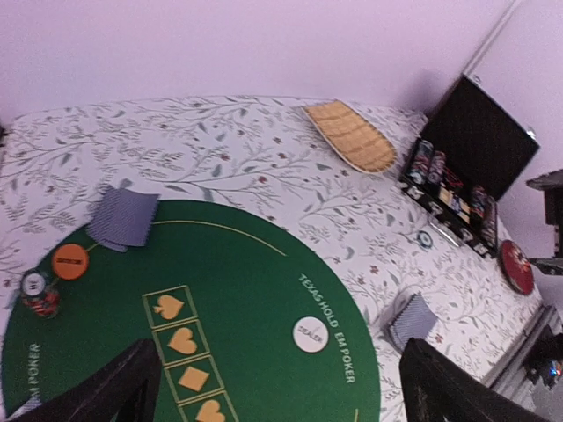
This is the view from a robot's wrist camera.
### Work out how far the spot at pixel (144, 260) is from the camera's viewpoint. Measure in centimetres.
around 34.8 cm

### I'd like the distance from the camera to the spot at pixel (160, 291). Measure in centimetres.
around 33.4 cm

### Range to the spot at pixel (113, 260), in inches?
around 13.1 in

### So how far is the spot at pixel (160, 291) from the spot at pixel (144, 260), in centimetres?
around 4.5 cm

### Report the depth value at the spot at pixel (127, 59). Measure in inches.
around 17.0 in

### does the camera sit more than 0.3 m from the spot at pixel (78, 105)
yep

